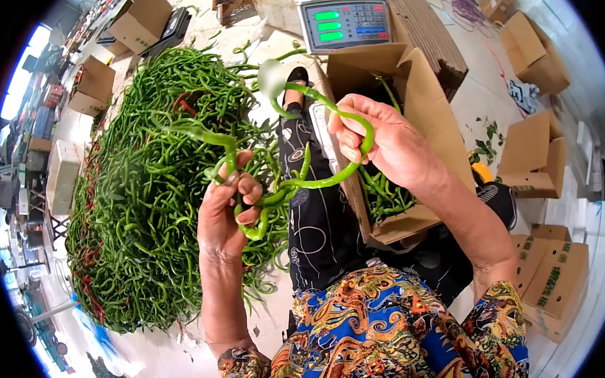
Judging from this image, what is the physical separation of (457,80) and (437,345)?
0.552m

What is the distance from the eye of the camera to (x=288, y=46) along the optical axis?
29.43 inches

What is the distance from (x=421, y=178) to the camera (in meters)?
0.191

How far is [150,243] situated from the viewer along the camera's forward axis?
1.769 feet

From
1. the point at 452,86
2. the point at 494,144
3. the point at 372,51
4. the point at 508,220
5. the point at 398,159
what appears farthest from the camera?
the point at 494,144

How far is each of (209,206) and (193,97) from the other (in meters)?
0.649

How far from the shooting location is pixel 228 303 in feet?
0.894

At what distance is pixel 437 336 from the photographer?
0.178 metres

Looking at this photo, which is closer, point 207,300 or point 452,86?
point 207,300

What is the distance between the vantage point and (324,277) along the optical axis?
16.06 inches

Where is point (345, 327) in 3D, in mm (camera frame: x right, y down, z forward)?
(60, 202, 252)

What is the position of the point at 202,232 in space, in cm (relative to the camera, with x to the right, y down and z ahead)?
(-12.5, 5.4, 23.7)

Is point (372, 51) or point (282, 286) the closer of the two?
point (372, 51)

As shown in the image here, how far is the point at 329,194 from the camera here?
39.9 centimetres

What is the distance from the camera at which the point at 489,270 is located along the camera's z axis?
194 millimetres

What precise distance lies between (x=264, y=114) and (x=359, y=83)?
0.407 m

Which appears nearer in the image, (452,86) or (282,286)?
(452,86)

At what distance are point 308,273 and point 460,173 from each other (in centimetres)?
36.5

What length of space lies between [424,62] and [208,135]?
415mm

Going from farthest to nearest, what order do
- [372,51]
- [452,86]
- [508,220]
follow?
[452,86]
[372,51]
[508,220]

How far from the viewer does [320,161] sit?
385 millimetres

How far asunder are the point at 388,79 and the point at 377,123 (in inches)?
15.20

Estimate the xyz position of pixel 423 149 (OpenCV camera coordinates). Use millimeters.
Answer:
(116, -39, 176)
